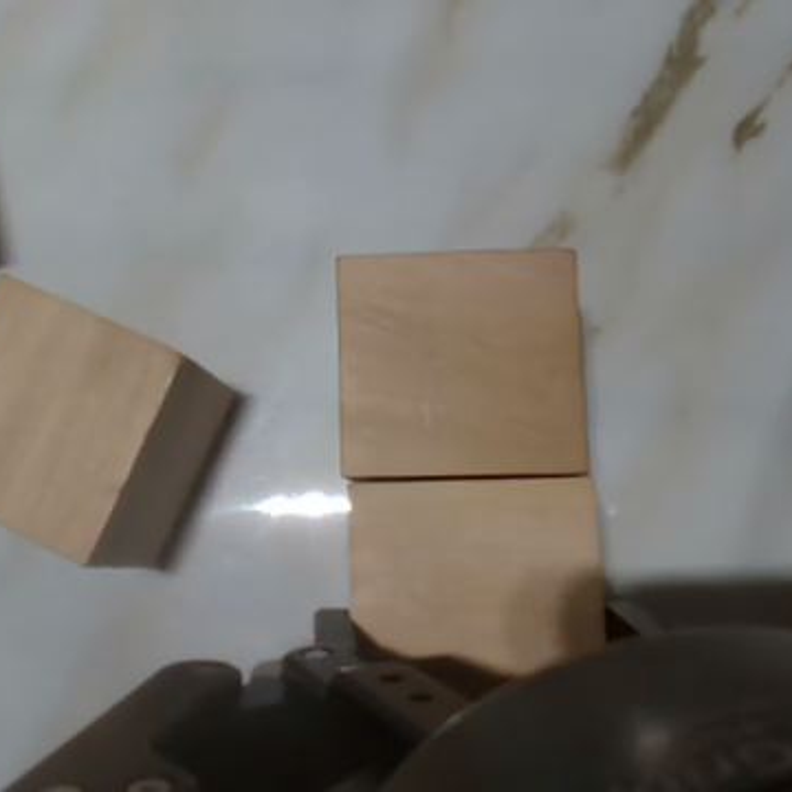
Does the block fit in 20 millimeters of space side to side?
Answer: No
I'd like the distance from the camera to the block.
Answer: 198 millimeters
